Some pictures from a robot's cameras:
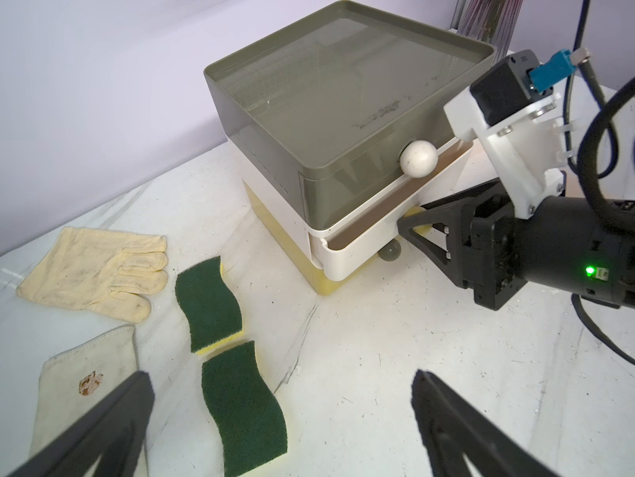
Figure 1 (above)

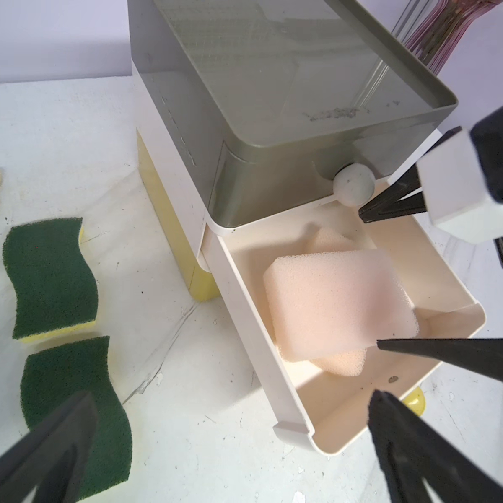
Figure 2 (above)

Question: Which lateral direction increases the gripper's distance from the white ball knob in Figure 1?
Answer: left

